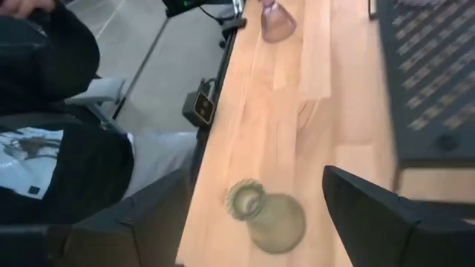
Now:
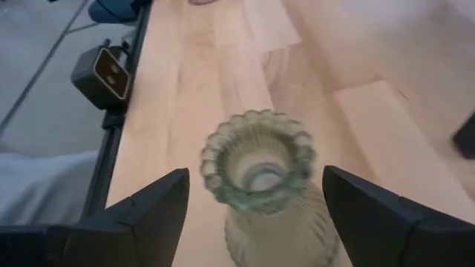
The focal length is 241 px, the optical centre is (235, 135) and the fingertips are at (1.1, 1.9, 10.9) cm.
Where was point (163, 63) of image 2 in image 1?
[236, 95]
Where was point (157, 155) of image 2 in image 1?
[223, 166]
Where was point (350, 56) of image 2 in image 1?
[359, 118]
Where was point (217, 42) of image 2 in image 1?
[274, 84]
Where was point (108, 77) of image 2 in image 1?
[201, 110]
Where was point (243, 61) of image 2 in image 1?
[286, 105]
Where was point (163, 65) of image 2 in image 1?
[236, 97]
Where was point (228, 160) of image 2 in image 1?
[238, 198]
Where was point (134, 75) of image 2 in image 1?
[217, 103]
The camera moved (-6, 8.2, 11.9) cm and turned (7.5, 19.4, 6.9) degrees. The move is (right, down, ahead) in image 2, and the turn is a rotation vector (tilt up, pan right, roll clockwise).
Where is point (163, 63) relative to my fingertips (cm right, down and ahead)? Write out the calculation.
Match in image 1: (236, 95)
Lens distortion: small
Without the rotation = (236, 95) rotated by (-7.5, -19.4, -6.9) degrees = (149, 131)
Disparity in y = 131 - 63 = 68 px
Pixels from centre = 131 - 135 = -4 px
Depth = (focal length * move down - pixels from centre * move ahead) / disparity = (241 * 8.2 - (-4) * 11.9) / 68 = (1976.2 - (-47.6)) / 68 = 2023.8 / 68 = 29.8 cm
Right of the camera = (x - centre x) * depth / focal length = (163 - 235) * 29.8 / 241 = -8.9 cm
Down from the camera = (y - centre y) * depth / focal length = (63 - 135) * 29.8 / 241 = -8.9 cm
From the fingertips = (right, down, depth) - fingertips = (-8.9, -8.9, 29.8) - (1.1, 1.9, 10.9) = (-10.0, -10.8, 18.9) cm
Between the fingers? no
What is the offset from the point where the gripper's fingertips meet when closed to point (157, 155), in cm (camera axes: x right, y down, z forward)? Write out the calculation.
Match in image 1: (223, 166)
Lens distortion: small
Without the rotation = (223, 166) rotated by (-7.5, -19.4, -6.9) degrees = (141, 209)
Disparity in y = 209 - 155 = 54 px
Pixels from centre = 209 - 135 = 74 px
Depth = (focal length * move down - pixels from centre * move ahead) / disparity = (241 * 8.2 - 74 * 11.9) / 54 = (1976.2 - 880.6) / 54 = 1095.6 / 54 = 20.3 cm
Right of the camera = (x - centre x) * depth / focal length = (157 - 235) * 20.3 / 241 = -6.6 cm
Down from the camera = (y - centre y) * depth / focal length = (155 - 135) * 20.3 / 241 = 1.7 cm
From the fingertips = (right, down, depth) - fingertips = (-6.6, 1.7, 20.3) - (1.1, 1.9, 10.9) = (-7.7, -0.2, 9.4) cm
Between the fingers? no
